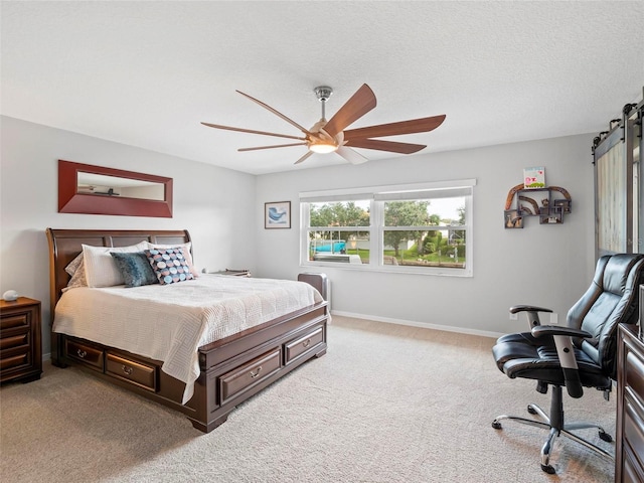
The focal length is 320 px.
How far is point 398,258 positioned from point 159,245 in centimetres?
339

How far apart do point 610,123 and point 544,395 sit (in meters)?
2.64

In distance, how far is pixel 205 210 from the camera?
16.8 feet

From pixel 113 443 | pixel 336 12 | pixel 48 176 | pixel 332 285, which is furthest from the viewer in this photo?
pixel 332 285

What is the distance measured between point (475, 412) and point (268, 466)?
1.57 metres

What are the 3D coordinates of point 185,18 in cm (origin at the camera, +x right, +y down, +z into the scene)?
(-74, -121, 174)

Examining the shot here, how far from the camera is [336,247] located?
5.46 meters

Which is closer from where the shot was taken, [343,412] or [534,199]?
[343,412]

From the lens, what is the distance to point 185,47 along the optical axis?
2.02 meters

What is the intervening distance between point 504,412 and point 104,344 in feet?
10.7

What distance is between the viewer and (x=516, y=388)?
9.08 feet

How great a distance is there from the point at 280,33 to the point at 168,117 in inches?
72.4

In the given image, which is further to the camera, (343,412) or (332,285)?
(332,285)

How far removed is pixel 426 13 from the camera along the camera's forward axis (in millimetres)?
1692

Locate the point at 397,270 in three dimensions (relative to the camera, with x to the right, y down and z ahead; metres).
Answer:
(1.13, 0.43, 4.78)

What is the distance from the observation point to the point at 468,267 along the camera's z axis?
4332mm

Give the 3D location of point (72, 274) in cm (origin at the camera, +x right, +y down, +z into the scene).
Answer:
(-260, 34, 334)

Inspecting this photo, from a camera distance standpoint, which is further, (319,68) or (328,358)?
(328,358)

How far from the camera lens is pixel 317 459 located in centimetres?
190

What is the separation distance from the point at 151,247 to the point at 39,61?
7.07ft

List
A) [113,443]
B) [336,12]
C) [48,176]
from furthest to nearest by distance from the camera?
[48,176], [113,443], [336,12]

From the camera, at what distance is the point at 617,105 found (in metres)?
2.88

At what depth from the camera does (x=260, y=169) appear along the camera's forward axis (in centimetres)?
562
